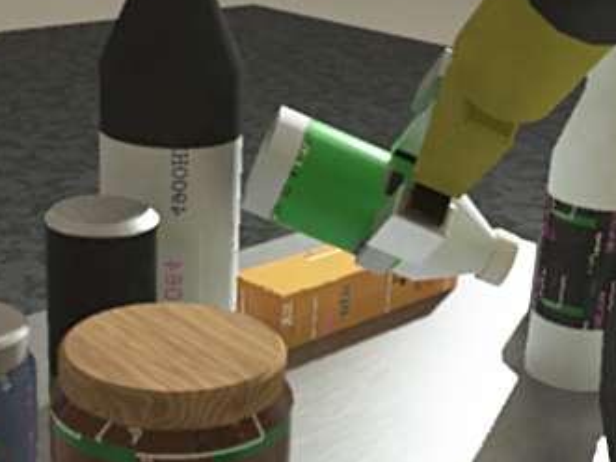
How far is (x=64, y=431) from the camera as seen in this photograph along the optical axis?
43.7cm

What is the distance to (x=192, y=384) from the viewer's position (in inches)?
16.71

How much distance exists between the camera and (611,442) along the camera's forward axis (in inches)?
12.76

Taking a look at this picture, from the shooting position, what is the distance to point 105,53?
0.668 metres

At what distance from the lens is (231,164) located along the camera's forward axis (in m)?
0.682

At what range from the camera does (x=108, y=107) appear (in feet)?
2.185

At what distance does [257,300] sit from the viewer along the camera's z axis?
79.2 centimetres

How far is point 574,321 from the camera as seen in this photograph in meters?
0.746

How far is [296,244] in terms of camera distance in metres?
0.980
